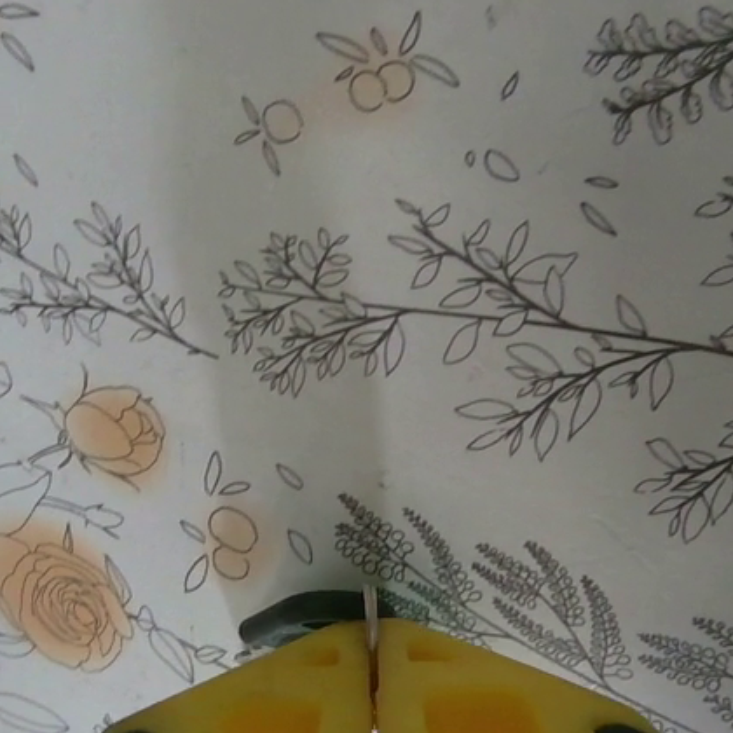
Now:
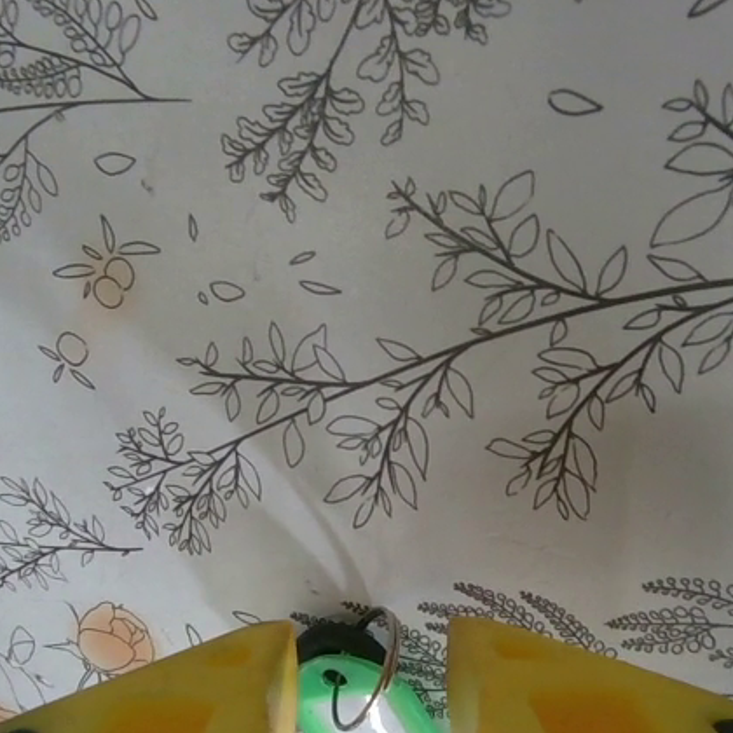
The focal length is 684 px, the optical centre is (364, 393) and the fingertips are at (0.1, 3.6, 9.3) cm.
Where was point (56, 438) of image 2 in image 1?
[194, 200]
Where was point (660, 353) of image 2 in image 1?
out of view
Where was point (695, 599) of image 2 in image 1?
[728, 648]
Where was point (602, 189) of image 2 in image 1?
out of view
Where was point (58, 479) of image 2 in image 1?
[165, 240]
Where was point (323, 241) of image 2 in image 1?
[633, 180]
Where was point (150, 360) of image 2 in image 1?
[367, 184]
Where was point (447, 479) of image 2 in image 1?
[590, 449]
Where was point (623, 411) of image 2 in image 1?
out of view
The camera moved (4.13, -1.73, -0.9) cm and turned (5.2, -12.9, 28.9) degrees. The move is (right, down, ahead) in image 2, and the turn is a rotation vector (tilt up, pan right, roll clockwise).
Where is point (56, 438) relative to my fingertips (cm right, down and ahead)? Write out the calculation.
In image 1: (194, 200)
Lens distortion: small
Corrected for the turn = (194, 200) rotated by (-5.2, 12.9, -28.9) degrees = (294, 332)
Parallax in x = 294 - 56 = 238 px
Pixels from centre = 294 - 364 = -70 px
Depth = (focal length * move right - pixels from centre * move ahead) / parallax = (684 * 4.13 - (-70) * (-0.9)) / 238 = (2824.92 - 63) / 238 = 2761.92 / 238 = 11.6 cm
Right of the camera = (x - centre x) * depth / focal length = (56 - 364) * 11.6 / 684 = -5.2 cm
Down from the camera = (y - centre y) * depth / focal length = (438 - 393) * 11.6 / 684 = 0.8 cm
Offset = (right, down, depth) - fingertips = (-5.2, 0.8, 11.6) - (0.1, 3.6, 9.3) = (-5.3, -2.8, 2.3) cm
Between the fingers? no
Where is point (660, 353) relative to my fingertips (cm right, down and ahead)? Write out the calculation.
In image 1: out of view, so can't triangulate
Estimated depth ~ 7.9 cm
Right of the camera = (x - centre x) * depth / focal length = (660 - 364) * 7.9 / 684 = 3.4 cm
Down from the camera = (y - centre y) * depth / focal length = (353 - 393) * 7.9 / 684 = -0.5 cm
Offset = (right, down, depth) - fingertips = (3.4, -0.5, 7.9) - (0.1, 3.6, 9.3) = (3.3, -4.1, -1.4) cm
Between the fingers? no
